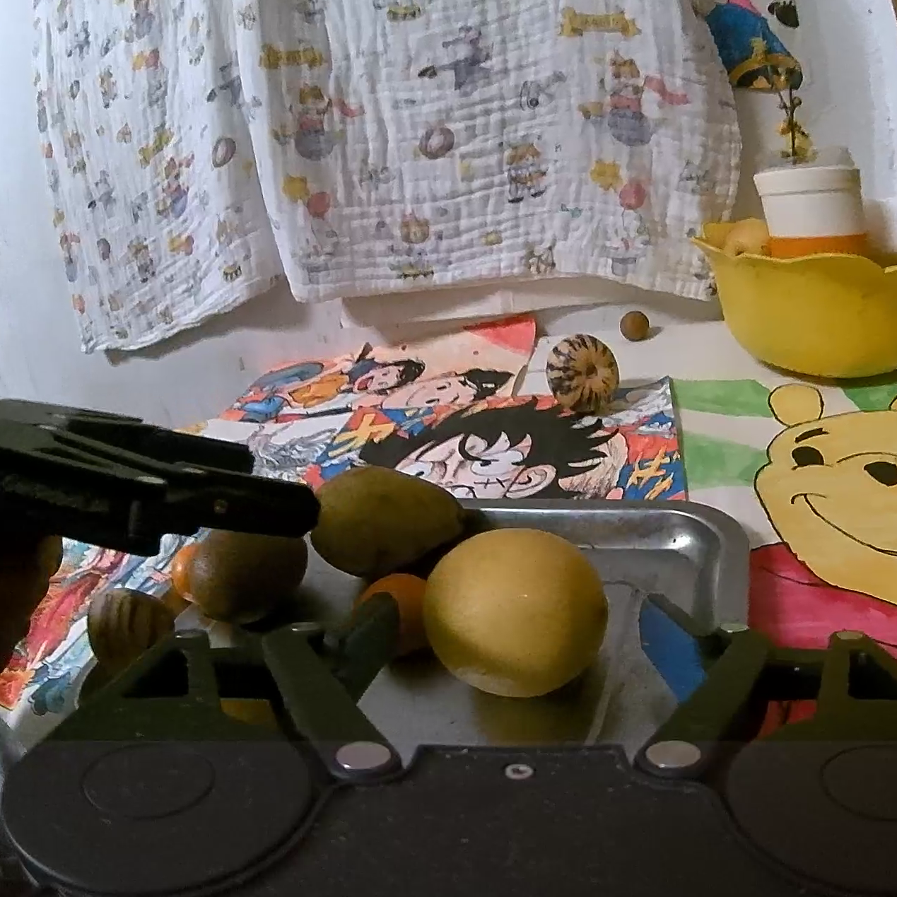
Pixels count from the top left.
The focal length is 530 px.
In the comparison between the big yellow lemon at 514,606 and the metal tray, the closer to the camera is the big yellow lemon.
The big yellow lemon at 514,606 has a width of 2 inches.
